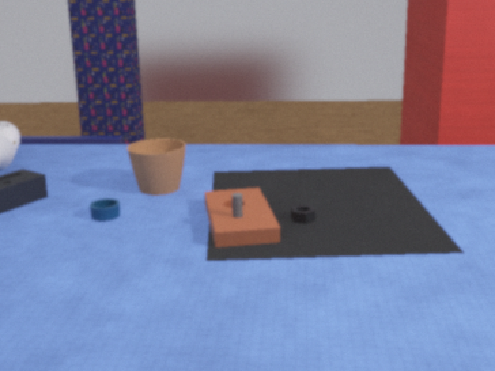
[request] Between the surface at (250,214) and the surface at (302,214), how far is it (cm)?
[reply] 6 centimetres.
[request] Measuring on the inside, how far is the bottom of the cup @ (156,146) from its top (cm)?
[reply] 6 centimetres.
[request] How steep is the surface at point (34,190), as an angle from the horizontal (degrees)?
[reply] 90°.
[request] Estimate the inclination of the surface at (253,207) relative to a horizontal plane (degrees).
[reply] 0°.
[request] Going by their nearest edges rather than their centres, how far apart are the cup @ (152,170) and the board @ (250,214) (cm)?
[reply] 6 centimetres.
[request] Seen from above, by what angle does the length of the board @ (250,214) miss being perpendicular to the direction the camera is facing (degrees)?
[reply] 81°.
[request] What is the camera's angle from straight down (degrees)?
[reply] 71°.
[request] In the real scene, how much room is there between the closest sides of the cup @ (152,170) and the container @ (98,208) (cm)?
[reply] 6 centimetres.
